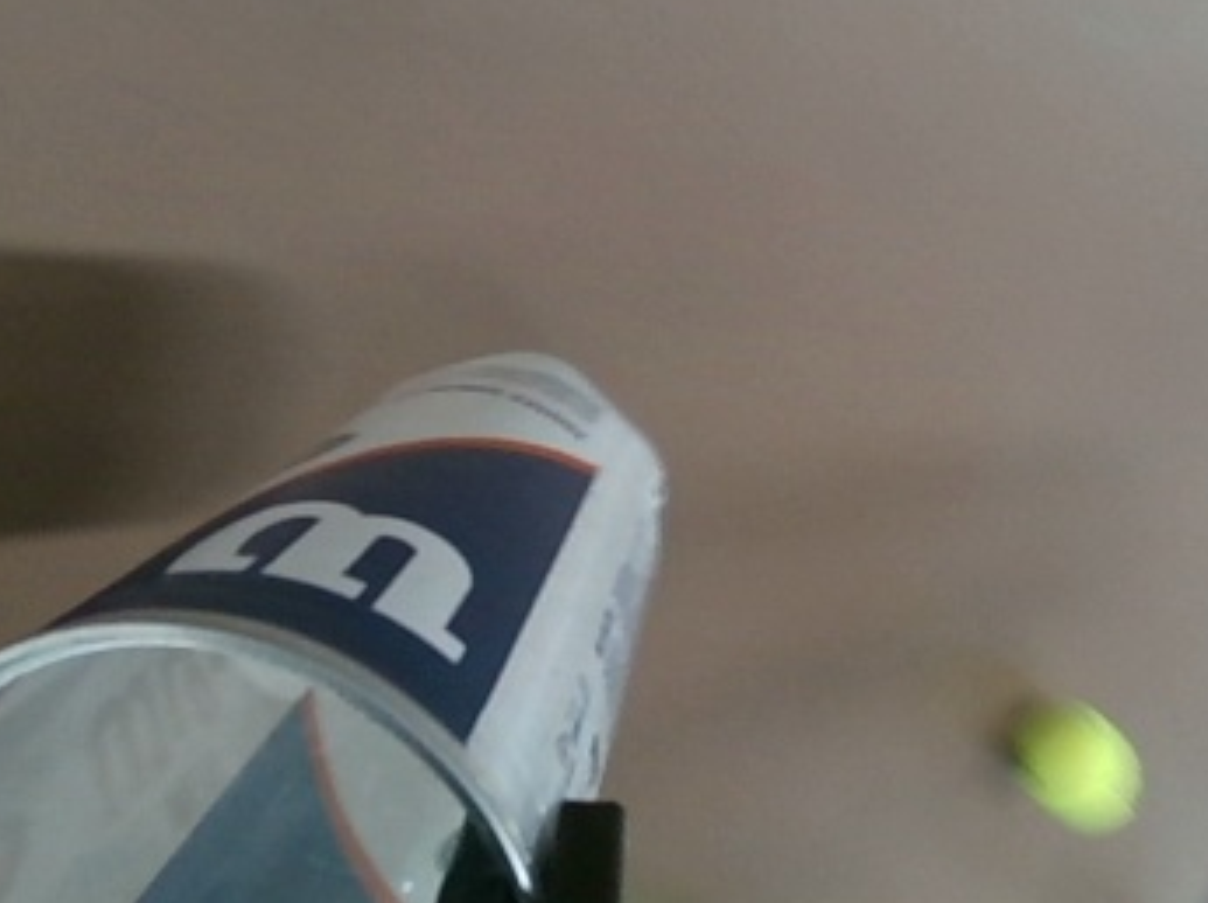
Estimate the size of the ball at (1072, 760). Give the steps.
Actual span ~ 9.5 cm
Opposite edges: (1024, 712), (1130, 818)
Span in pixels = sqrt((1130 - 1024)**2 + (818 - 712)**2) = 150 px
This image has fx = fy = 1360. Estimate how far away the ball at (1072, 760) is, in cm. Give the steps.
Depth = focal length * actual span / span in pixels = 1360 * 9.5 / 150 = 86.1 cm
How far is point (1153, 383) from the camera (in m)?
0.76
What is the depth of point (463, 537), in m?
0.18
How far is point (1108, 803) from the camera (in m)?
0.83
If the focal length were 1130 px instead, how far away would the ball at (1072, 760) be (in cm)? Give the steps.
Depth = focal length * actual span / span in pixels = 1130 * 9.5 / 150 = 71.6 cm
